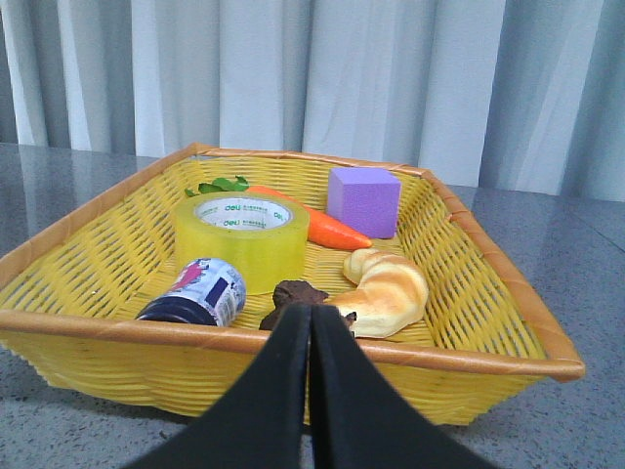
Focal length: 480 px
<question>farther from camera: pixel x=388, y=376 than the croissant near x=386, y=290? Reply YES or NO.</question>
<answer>NO.</answer>
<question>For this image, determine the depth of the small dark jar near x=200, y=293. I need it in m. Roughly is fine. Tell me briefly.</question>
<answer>Approximately 0.27 m.</answer>
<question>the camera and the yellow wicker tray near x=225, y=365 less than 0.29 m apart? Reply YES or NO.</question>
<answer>YES.</answer>
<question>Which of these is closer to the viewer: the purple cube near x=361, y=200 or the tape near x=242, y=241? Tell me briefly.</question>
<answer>The tape is in front.</answer>
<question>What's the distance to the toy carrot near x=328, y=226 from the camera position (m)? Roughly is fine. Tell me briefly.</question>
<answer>About 0.46 m from the camera.</answer>
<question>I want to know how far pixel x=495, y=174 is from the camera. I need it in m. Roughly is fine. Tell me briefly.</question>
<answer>The depth is 0.76 m.</answer>
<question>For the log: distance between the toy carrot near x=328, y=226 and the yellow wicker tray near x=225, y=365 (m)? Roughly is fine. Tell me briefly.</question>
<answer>0.26 m or so.</answer>
